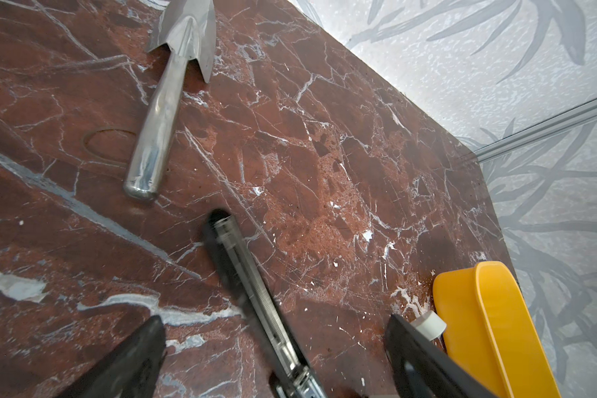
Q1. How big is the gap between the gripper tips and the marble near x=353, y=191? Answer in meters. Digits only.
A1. 0.268

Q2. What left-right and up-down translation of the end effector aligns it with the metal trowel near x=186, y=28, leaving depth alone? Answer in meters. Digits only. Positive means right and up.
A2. -0.086, +0.130

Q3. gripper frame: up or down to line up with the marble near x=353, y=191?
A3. down

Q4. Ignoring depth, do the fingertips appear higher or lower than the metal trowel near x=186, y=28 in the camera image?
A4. lower

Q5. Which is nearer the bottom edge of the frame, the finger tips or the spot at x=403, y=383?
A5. the spot at x=403, y=383

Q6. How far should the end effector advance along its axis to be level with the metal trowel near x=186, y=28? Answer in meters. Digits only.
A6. 0.214

